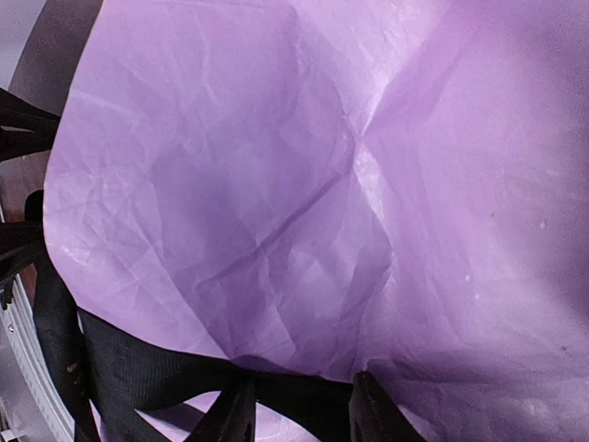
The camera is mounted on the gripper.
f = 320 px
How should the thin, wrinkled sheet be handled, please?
Gently, without pulling hard or tearing it.
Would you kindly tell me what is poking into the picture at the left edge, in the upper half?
A dark gripper finger.
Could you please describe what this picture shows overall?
A close view is mostly filled by a crumpled, slightly shiny sheet of purple material. A black fabric band runs along its lower edge, and dark gripper fingers reach in from the left and the bottom. A strip of some pale, ridged structure shows at the lower left.
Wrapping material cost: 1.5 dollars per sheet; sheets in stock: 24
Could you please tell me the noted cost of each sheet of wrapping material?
The noted cost is 1.5 dollars per sheet.
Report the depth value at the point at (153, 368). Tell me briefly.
The point at (153, 368) is at a depth of 0.085 meters.
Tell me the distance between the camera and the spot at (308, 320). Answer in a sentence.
The range from the camera to the spot at (308, 320) is 0.087 meters.
